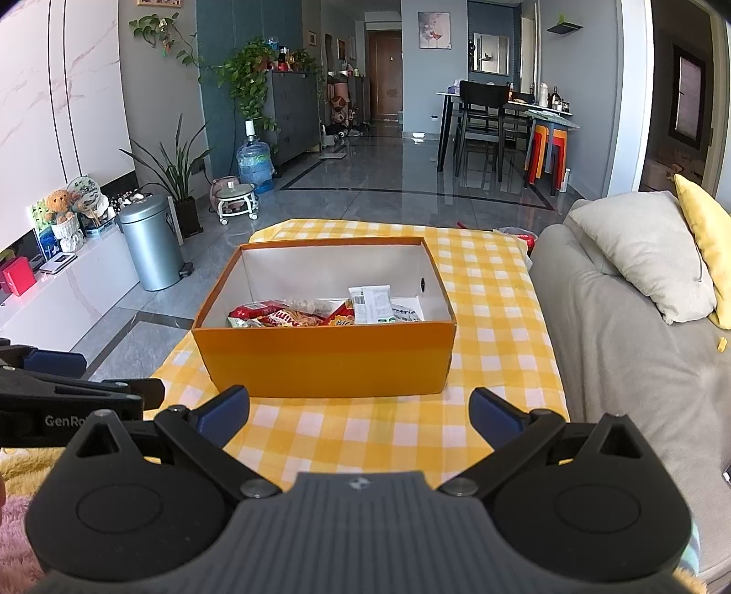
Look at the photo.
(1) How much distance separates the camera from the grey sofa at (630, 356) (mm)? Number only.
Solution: 473
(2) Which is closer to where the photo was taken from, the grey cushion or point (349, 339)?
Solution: point (349, 339)
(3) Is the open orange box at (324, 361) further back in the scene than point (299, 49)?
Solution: no
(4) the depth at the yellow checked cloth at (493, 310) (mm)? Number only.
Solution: 550
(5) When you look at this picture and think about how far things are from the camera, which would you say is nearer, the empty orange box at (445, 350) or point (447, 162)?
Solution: not found
